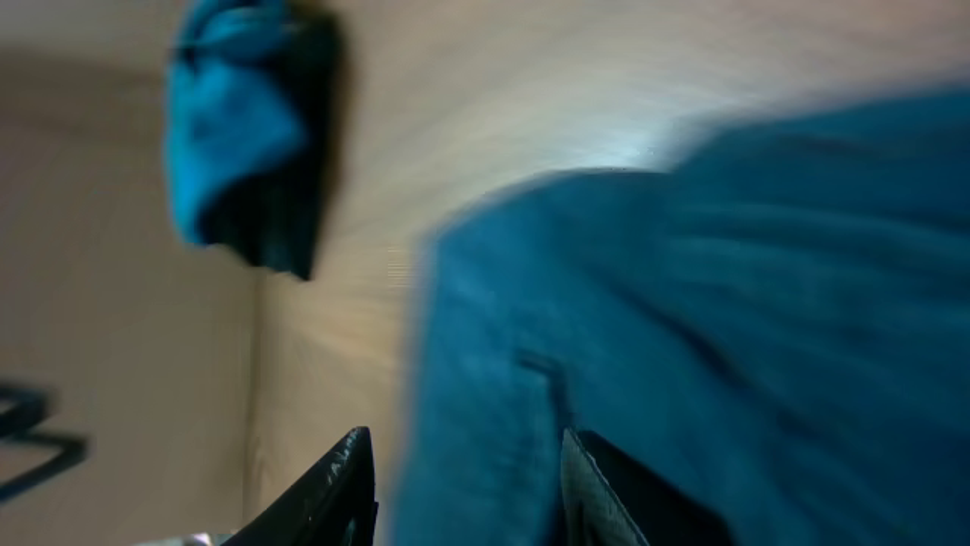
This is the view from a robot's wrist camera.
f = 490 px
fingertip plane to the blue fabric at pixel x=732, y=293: 3.5 cm.
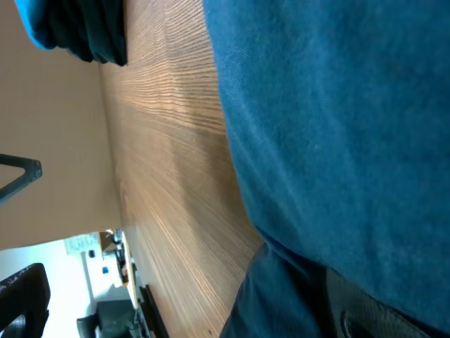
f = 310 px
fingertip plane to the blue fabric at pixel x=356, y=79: 0.7 cm.
